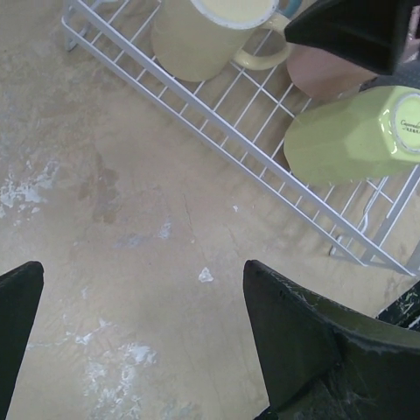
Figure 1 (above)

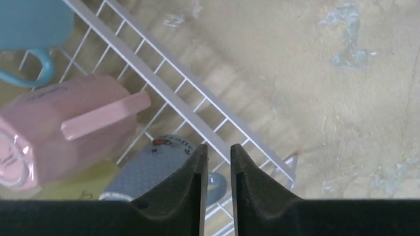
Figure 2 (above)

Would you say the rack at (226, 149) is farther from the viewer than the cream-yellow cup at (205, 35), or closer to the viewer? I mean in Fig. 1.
farther

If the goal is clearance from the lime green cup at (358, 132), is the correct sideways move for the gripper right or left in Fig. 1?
left

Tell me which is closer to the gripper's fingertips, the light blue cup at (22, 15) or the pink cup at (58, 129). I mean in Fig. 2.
pink cup

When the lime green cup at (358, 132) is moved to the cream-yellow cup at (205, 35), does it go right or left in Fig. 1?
left

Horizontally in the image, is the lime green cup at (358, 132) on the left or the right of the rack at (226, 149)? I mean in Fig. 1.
right

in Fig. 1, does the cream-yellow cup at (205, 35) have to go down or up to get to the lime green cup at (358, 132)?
down

